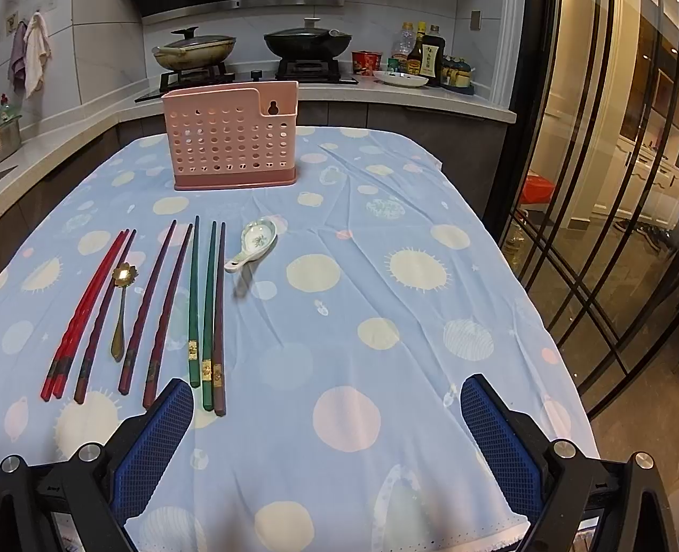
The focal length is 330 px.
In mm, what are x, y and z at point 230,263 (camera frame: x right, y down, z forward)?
(-101, -12, 297)

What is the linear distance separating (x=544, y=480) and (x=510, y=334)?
24.2cm

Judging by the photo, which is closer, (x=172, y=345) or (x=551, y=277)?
(x=172, y=345)

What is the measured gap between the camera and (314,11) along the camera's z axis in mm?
1102

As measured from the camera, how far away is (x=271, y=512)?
152mm

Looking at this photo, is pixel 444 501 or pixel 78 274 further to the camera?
pixel 78 274

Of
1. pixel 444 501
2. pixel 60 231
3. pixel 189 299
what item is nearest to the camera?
pixel 444 501

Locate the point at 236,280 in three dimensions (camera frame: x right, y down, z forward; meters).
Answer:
(-0.096, 0.003, 0.300)

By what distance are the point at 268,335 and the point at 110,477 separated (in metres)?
0.202

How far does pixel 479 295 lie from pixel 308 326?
173mm

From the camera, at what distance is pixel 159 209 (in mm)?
396

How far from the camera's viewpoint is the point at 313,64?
40.82 inches

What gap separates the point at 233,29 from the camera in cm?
110.1

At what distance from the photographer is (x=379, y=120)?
94.3 centimetres

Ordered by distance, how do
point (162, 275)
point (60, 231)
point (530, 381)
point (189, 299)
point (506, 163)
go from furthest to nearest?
point (506, 163)
point (60, 231)
point (162, 275)
point (189, 299)
point (530, 381)

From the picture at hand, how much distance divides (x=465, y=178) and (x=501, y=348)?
0.998 m

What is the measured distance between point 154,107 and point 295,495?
104.8 cm

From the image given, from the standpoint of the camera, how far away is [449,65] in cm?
109.0

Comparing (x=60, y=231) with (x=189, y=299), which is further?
(x=60, y=231)

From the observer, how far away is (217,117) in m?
0.377

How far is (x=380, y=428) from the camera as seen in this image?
201mm

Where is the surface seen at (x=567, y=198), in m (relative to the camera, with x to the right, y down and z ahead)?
(0.681, -0.236, 0.800)

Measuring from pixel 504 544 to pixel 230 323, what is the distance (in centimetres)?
26.3
